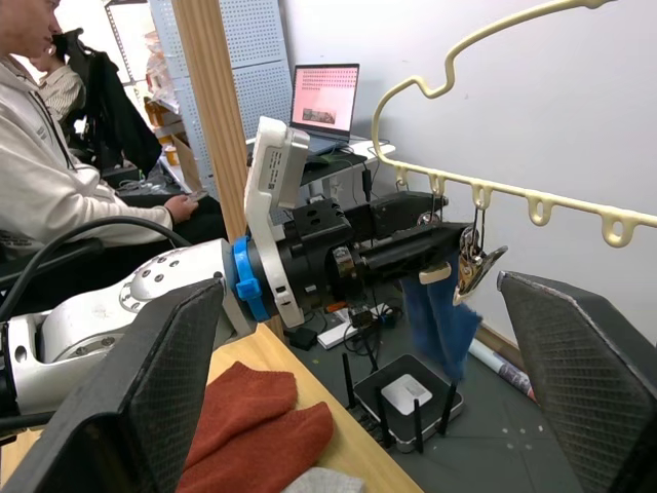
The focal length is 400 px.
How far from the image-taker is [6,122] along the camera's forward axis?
790mm

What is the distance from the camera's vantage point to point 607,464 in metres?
0.067

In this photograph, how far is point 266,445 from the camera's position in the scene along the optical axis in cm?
36.4

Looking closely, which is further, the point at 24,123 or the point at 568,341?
the point at 24,123

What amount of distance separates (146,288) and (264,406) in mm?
236

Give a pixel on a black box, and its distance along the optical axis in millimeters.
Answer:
(406, 395), 1071 millimeters

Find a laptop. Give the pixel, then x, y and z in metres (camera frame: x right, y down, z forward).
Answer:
[322, 97], at (-0.020, -0.484, 1.324)

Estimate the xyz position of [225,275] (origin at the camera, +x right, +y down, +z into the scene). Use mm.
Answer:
(-52, 16, 203)

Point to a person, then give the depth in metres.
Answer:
(41, 154), 0.843 metres

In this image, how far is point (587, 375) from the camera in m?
0.072

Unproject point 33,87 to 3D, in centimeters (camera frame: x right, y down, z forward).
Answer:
(-65.6, -34.5, 87.9)

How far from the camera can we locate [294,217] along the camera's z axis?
22.6 centimetres

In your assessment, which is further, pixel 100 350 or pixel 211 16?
pixel 211 16

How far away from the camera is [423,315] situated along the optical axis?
0.289 meters

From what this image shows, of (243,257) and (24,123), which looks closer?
(243,257)

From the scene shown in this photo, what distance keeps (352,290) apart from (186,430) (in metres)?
0.145

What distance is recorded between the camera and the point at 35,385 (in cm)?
18.4

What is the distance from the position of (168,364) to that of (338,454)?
13.43 inches

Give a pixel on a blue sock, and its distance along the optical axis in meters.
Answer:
[445, 314], 0.266 meters

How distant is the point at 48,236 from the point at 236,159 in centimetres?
63.4

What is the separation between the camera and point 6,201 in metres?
0.812
